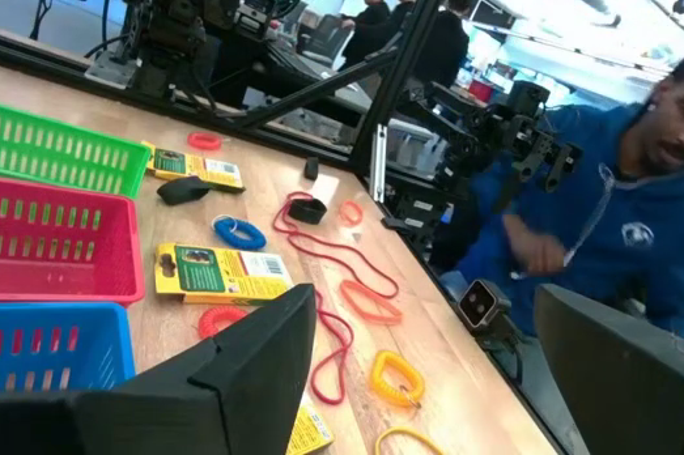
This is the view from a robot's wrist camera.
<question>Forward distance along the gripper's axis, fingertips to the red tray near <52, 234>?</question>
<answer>16.4 centimeters</answer>
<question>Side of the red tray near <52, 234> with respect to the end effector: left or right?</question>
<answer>left</answer>
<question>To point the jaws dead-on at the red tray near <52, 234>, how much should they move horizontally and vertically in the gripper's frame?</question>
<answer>left 23.7 centimeters, down 4.8 centimeters</answer>
